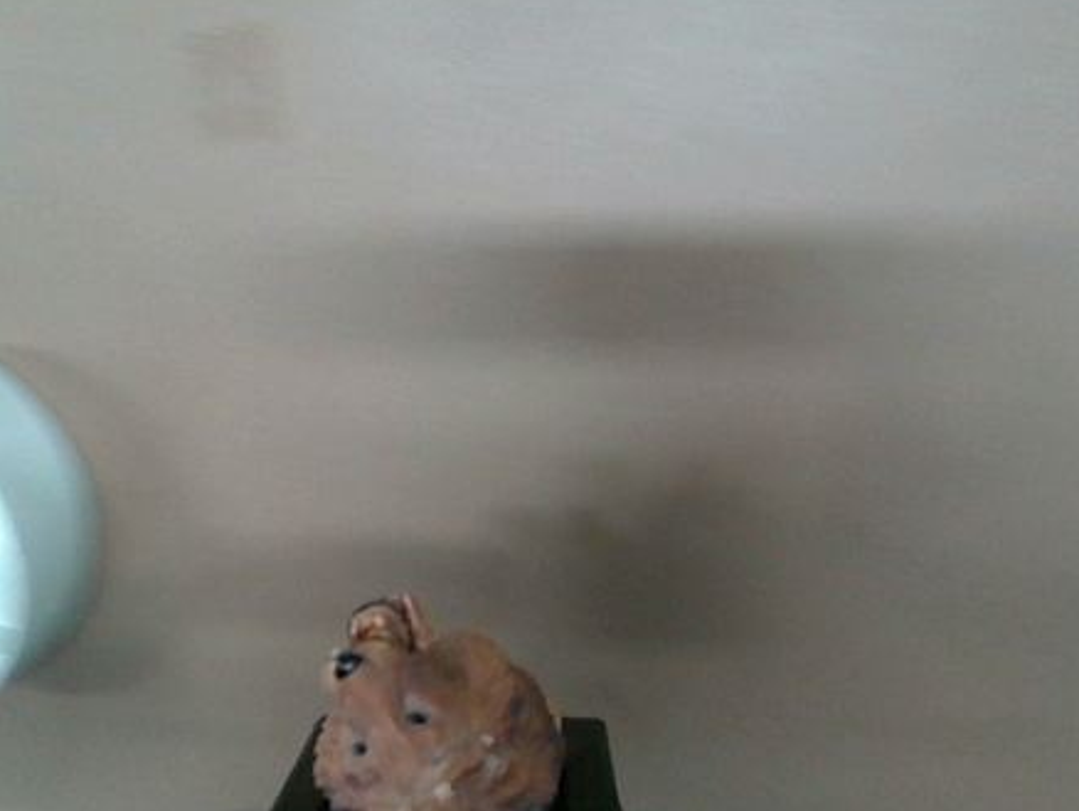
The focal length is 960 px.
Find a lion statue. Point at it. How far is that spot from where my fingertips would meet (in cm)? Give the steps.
Where the fingertips would meet: at (457, 773), depth ~ 16.4 cm
Lion statue: at (439, 760), depth ~ 12.4 cm
Ahead = object depth - fingertip depth = 12.4 - 16.4 = -4.0 cm
Right of the fingertips ~ 0.0 cm
Down from the fingertips ~ -1.7 cm
Total distance = sqrt(ahead**2 + right**2 + down**2) = sqrt((-4.0)**2 + 0.0**2 + (-1.7)**2) = 4.3 cm
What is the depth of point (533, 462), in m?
0.27
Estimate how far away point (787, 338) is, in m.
0.25
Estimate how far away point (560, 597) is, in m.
0.28
